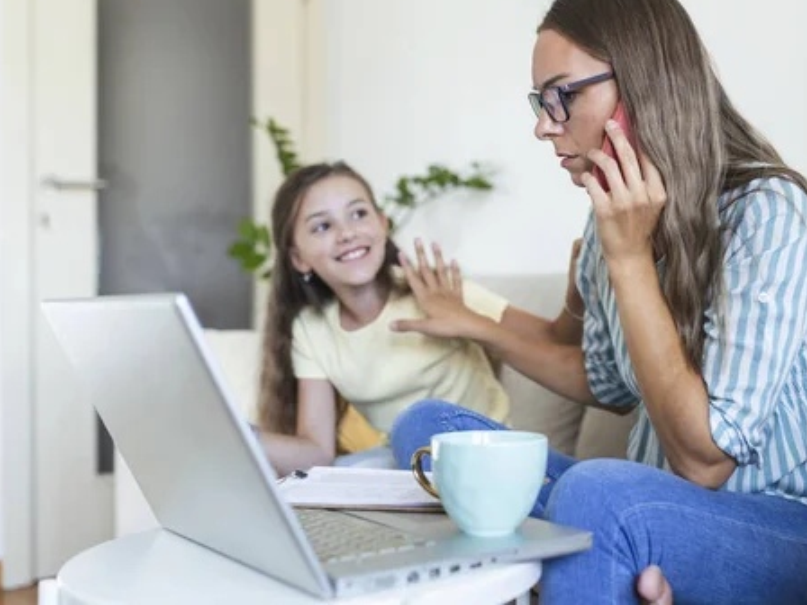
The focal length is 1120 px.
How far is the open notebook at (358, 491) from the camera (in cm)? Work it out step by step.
Endpoints: (279, 493), (437, 500)
True span ≈ 15.2 cm
Span in the image = √((437 − 279)² + (500 − 493)²) = 158 px
Depth = focal length × true span / span in the image = 1120 × 15.2 / 158 = 107.7 cm
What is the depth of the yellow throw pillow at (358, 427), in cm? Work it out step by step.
Endpoints: (337, 438), (386, 438)
True span ≈ 9.0 cm
Span in the image = 386 − 337 = 49 px
Depth = focal length × true span / span in the image = 1120 × 9.0 / 49 = 205.7 cm
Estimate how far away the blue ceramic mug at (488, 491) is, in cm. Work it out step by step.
Endpoints: (412, 471), (546, 471)
True span ≈ 10.3 cm
Span in the image = 546 − 412 = 134 px
Depth = focal length × true span / span in the image = 1120 × 10.3 / 134 = 86.1 cm
